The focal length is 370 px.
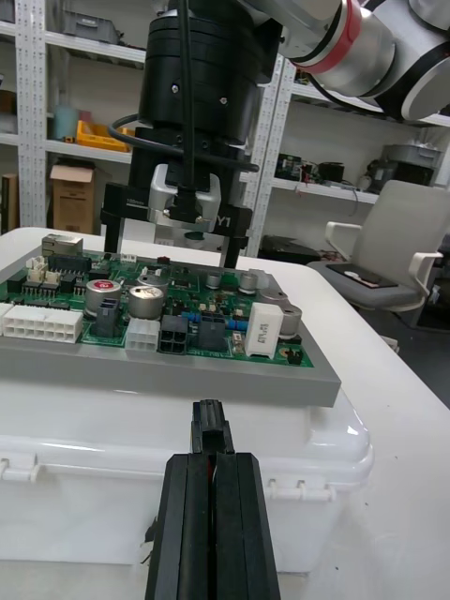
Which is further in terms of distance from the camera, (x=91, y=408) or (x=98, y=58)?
(x=98, y=58)

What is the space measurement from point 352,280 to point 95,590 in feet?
5.90

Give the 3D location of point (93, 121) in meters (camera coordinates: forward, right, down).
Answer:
(2.430, -0.856, -1.182)

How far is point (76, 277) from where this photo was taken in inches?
9.30

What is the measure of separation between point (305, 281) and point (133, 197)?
634 millimetres

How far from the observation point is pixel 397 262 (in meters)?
1.85

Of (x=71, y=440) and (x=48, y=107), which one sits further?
(x=48, y=107)

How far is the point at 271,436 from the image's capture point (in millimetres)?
185

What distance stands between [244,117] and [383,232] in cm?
188.9

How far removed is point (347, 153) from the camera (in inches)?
108.93

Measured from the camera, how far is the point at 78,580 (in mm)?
211

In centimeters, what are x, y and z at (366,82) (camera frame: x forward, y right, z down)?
(35.3, 14.0, -21.1)

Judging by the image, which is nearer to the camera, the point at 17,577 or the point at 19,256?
the point at 17,577

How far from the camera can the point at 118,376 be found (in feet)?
0.54

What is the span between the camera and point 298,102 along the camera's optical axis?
2.59 metres

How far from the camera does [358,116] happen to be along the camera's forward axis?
2.67m

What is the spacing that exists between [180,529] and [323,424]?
13.1 centimetres

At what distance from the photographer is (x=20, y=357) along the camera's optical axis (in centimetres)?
15.6

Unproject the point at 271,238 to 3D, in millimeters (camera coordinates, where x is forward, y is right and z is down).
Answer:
(2856, 383, -466)

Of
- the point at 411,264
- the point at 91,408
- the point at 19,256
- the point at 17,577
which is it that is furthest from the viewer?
the point at 411,264

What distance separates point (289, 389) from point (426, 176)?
286.2cm

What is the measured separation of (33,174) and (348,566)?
2.47m

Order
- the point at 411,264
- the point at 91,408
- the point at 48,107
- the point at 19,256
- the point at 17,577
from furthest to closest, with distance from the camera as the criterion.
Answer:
the point at 48,107
the point at 411,264
the point at 19,256
the point at 17,577
the point at 91,408
